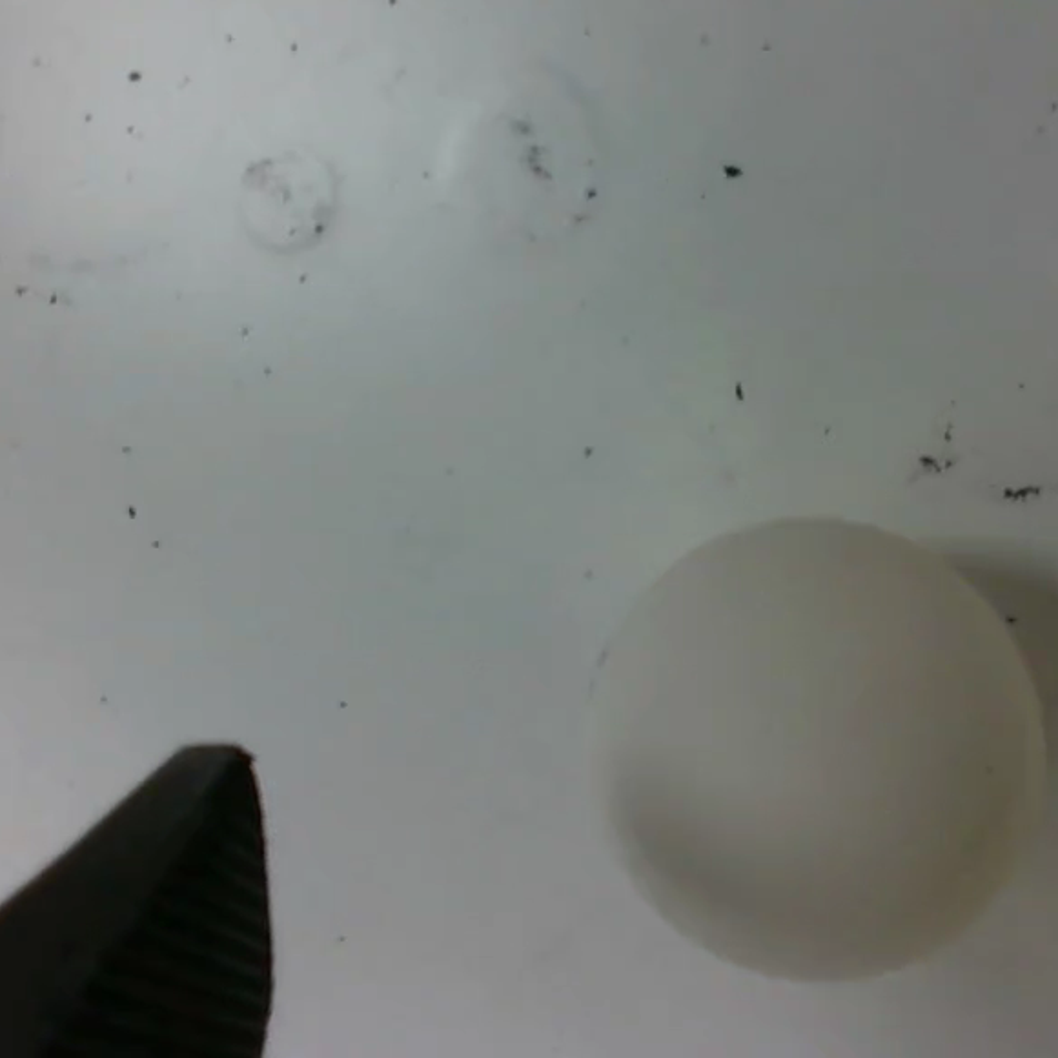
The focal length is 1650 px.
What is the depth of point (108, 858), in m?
0.096
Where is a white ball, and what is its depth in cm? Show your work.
Position in the image: (811, 705)
Endpoints: (746, 530), (891, 967)
Apparent size = √((891 - 746)² + (967 - 530)²) = 460 px
Physical size ≈ 4.0 cm
Distance from the camera = focal length × physical size / apparent size = 1650 × 4.0 / 460 = 14.3 cm
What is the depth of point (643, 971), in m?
0.174
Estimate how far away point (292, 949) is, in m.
0.186
